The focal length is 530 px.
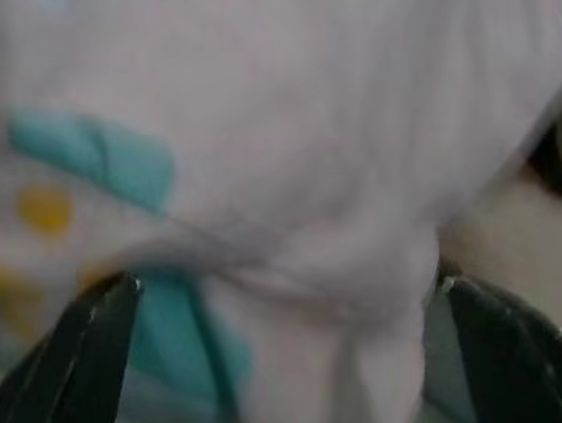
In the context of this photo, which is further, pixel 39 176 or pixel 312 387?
pixel 312 387

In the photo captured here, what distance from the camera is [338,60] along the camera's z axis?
0.12 metres

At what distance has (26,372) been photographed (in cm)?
7.4

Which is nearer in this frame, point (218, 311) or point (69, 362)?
point (69, 362)

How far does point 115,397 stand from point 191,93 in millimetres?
58

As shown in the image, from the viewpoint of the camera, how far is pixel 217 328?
12.1cm

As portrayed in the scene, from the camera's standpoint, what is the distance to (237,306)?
4.75 inches

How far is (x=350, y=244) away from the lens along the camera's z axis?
12.2cm

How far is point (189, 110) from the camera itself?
0.330 ft

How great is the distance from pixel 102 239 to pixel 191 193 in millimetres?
21

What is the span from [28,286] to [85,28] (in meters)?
0.05

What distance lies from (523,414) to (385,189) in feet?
0.20

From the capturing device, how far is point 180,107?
0.10 meters

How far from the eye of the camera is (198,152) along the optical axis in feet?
0.33

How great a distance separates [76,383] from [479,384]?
6.9 cm

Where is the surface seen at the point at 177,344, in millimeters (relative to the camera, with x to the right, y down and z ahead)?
(-25, 31, 126)

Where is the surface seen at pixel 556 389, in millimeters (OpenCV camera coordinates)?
(39, 25, 79)

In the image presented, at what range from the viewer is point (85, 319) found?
0.08 m

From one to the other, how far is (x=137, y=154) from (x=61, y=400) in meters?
0.04

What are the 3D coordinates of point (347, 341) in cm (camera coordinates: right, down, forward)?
(1.7, 3.3, 13.7)
